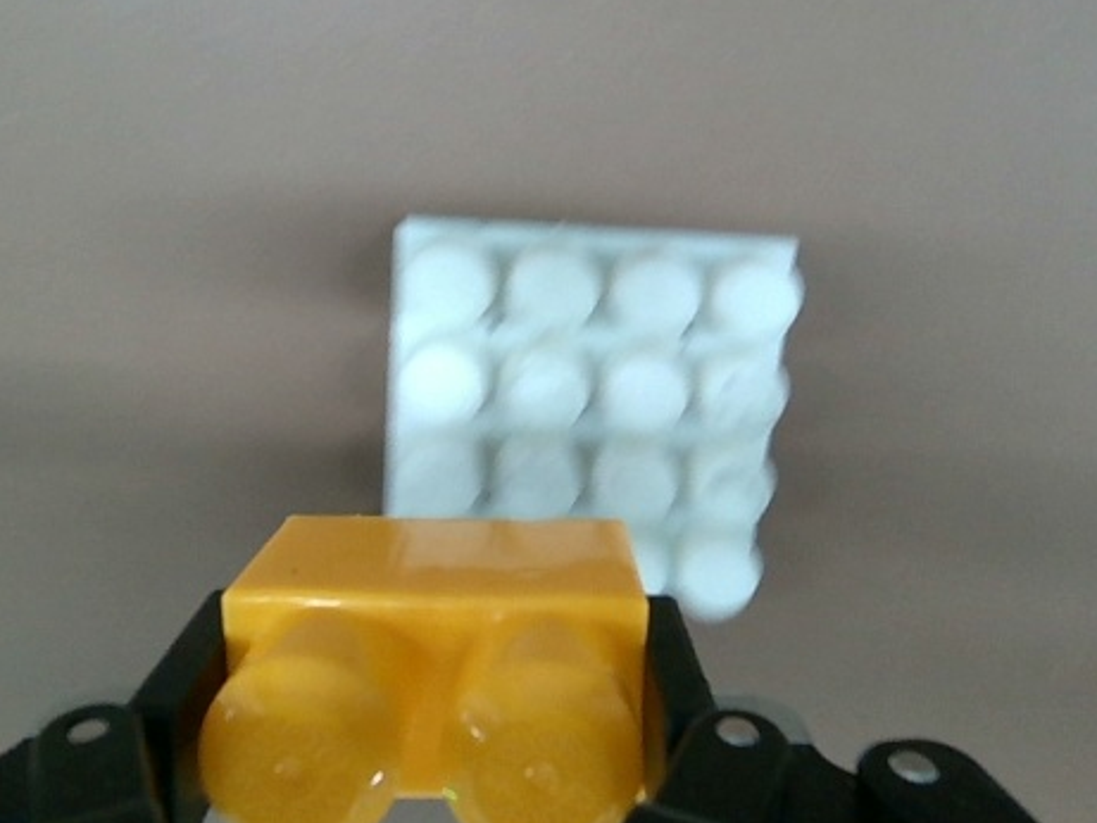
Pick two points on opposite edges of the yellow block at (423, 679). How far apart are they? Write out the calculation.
Actual size ~ 4.6 cm
Endpoints: (423, 522), (423, 795)
Apparent size = 795 - 522 = 273 px
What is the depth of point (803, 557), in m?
0.329
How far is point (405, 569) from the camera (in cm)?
15.1
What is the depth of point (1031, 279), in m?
0.311
